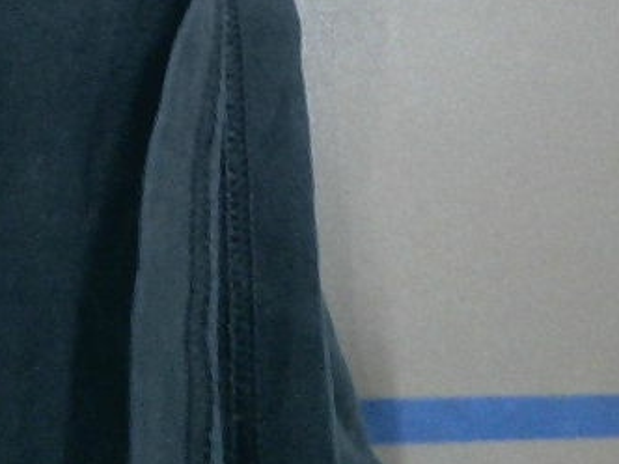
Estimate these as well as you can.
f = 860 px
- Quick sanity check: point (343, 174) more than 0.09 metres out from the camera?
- Yes.
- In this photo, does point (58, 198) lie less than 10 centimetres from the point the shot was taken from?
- No.
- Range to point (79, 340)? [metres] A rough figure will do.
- Roughly 0.19 metres from the viewpoint.
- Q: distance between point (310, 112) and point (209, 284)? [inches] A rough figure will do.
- About 2 inches, straight-line.
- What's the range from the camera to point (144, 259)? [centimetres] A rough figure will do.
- Somewhere near 18 centimetres.
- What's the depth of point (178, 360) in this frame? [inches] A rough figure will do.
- 7 inches, roughly.
